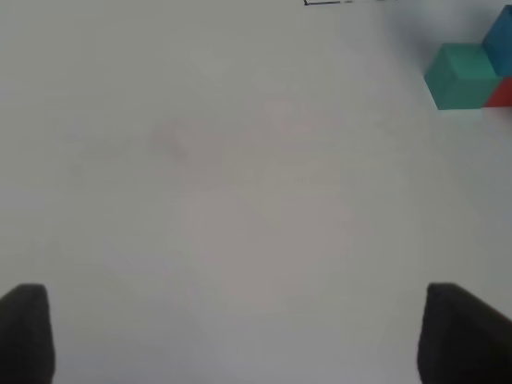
Q1. Say how far the tool tip is from the cubes at (462,76).
A) 0.391 m B) 0.849 m C) 0.180 m D) 0.083 m
A1. A)

